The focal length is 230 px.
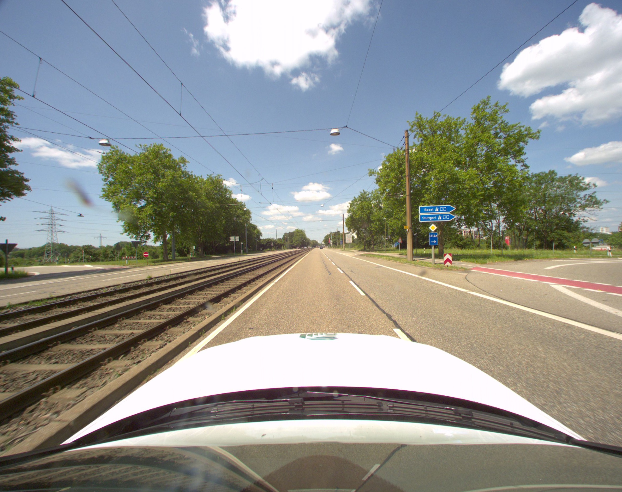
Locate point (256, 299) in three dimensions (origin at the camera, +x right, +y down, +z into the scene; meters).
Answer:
(-1.71, 1.56, 6.71)

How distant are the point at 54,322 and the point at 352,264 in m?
16.7

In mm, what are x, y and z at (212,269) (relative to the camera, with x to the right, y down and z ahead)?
(-7995, 1903, 18074)

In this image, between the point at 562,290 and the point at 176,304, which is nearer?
the point at 176,304

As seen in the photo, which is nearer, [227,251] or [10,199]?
[10,199]

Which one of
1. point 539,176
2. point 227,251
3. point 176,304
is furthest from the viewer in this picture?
point 227,251

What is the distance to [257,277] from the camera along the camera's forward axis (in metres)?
12.0

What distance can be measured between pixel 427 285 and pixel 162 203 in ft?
113

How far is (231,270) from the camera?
652 inches

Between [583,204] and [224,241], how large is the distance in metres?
84.1

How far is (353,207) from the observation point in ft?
174

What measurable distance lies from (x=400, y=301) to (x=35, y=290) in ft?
50.2

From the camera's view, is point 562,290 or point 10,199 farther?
point 10,199

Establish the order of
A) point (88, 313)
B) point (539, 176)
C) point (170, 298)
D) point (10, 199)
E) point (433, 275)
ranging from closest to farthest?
point (88, 313)
point (170, 298)
point (433, 275)
point (10, 199)
point (539, 176)

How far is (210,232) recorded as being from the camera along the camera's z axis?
44525 millimetres

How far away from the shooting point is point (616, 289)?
7522 mm

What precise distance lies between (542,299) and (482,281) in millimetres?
3263

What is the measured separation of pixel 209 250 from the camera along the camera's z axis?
2568 inches

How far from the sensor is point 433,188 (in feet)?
68.0

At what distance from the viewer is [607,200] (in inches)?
1498

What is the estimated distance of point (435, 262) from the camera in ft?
59.1

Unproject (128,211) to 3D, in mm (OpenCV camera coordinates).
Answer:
(-23876, -4173, 29731)

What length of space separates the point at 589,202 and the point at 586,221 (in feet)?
11.6
